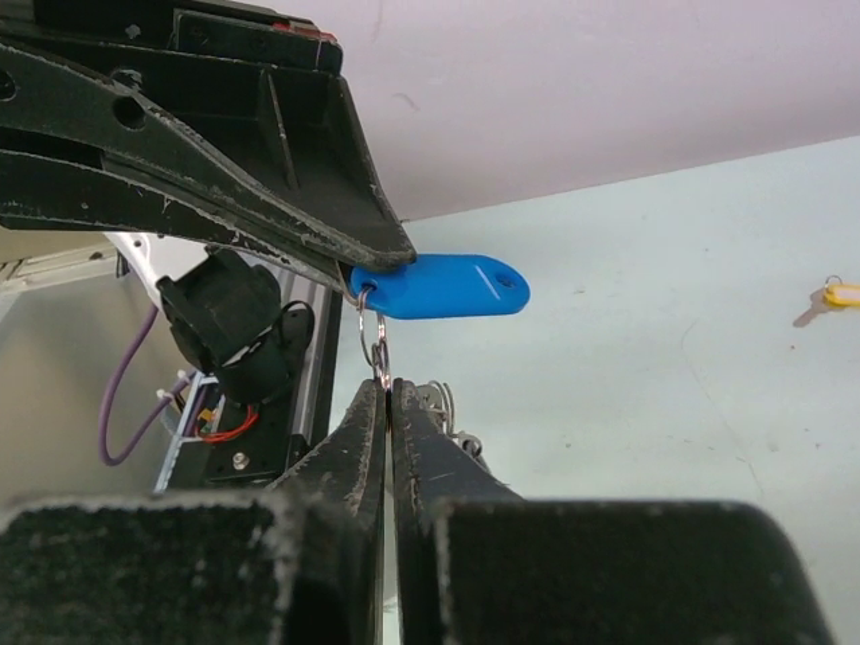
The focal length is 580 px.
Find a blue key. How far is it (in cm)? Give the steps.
Location: (449, 285)
Edge pixels: (352, 289), (526, 282)
Span in the image = √((526 - 352)² + (289 - 282)²) = 174 px
Actual span ≈ 4.6 cm
Distance from the camera = focal length · actual span / span in the image = 580 · 4.6 / 174 = 15.3 cm
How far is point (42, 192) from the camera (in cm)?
16.1
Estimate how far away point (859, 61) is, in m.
0.625
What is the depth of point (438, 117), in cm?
68.5
